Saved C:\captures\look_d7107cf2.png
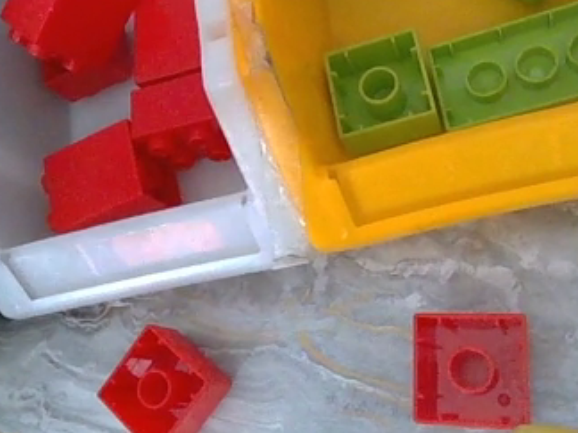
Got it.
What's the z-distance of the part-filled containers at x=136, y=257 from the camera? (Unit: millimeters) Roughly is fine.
Close to 231 millimeters.
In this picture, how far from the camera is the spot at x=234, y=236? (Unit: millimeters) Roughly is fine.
Close to 220 millimeters.
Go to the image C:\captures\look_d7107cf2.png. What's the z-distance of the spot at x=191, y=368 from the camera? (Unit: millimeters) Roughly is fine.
Roughly 230 millimeters.
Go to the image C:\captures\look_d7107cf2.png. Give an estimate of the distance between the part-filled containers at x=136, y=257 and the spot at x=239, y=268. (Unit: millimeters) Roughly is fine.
Around 36 millimeters, point to point.
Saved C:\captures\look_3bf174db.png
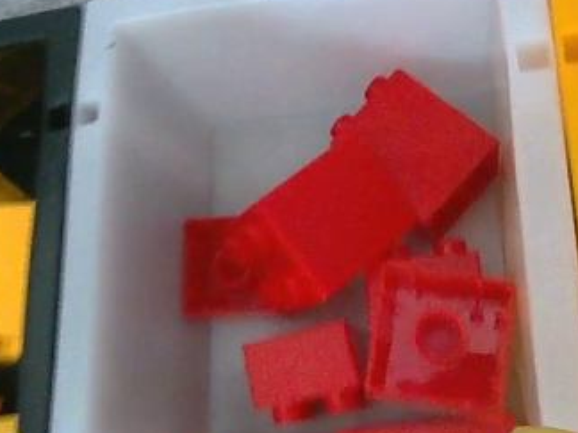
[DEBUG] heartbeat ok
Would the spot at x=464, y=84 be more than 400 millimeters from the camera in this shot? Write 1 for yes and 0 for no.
0
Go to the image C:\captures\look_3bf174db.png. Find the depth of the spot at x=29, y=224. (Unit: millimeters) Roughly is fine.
Roughly 195 millimeters from the viewpoint.
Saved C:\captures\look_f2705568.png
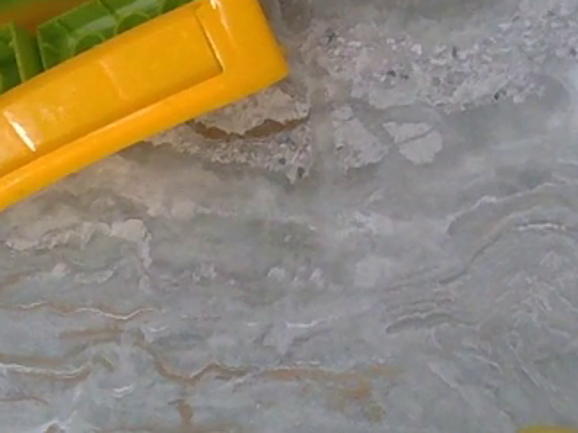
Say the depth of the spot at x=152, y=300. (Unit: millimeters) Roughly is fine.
The spot at x=152, y=300 sits about 211 millimeters away.
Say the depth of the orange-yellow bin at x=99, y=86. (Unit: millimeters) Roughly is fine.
I'd say 183 millimeters.
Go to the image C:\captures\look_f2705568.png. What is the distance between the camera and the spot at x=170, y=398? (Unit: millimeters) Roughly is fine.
I'd say 203 millimeters.
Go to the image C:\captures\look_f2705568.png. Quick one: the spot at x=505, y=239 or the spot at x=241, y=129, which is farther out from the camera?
The spot at x=241, y=129 is farther.
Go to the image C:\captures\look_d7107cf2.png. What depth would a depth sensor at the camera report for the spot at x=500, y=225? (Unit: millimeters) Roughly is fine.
The depth is 230 millimeters.
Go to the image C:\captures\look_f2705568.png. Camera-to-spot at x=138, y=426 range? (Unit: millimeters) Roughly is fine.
The camera is 205 millimeters from the spot at x=138, y=426.
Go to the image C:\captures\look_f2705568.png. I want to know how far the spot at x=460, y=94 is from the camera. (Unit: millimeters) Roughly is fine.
That's 196 millimeters.
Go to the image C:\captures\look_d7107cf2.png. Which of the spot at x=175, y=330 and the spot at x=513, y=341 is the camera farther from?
I think the spot at x=175, y=330.
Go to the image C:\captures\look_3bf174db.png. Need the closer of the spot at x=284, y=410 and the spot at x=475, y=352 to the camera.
The spot at x=475, y=352, it seems.
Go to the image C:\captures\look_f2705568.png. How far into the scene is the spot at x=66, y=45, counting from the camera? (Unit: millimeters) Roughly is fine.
I'd say 224 millimeters.
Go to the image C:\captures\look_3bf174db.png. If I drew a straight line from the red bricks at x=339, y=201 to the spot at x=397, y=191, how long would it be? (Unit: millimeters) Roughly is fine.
They're about 19 millimeters apart.
